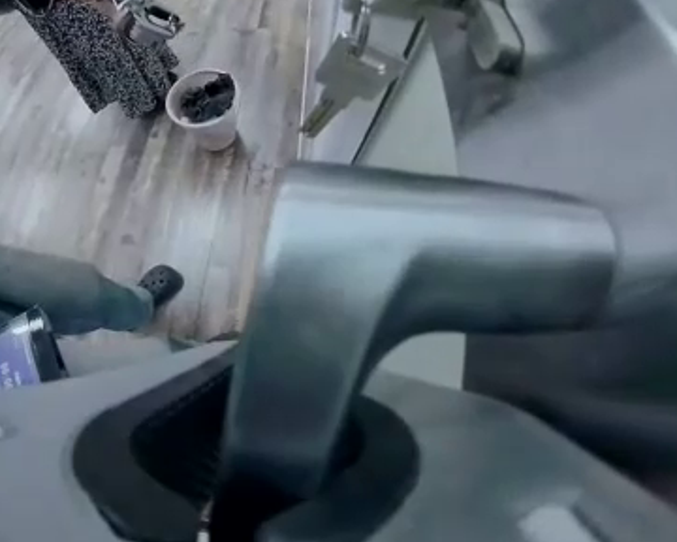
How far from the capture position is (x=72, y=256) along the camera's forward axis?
918 millimetres

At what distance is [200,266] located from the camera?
1036 mm

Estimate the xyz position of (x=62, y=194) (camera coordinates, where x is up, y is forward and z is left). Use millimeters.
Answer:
(296, 909, 1294)

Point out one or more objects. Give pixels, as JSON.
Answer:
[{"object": "key", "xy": [337, 74]}, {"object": "handle", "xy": [405, 260]}]

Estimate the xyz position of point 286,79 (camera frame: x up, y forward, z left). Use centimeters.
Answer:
(92.5, 116.9, 21.3)

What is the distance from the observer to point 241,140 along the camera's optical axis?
110.1 centimetres

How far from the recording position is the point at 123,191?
0.98 meters

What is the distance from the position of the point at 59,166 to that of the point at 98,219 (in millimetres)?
430

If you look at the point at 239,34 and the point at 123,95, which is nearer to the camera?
the point at 123,95

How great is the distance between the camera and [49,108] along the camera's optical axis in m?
0.88

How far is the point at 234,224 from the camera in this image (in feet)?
3.52

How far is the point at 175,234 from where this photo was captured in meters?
1.02

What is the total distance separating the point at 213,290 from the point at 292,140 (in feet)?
2.38

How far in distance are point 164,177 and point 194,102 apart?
363 millimetres

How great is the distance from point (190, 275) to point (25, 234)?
0.94 m

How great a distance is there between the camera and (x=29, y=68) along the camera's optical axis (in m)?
0.82
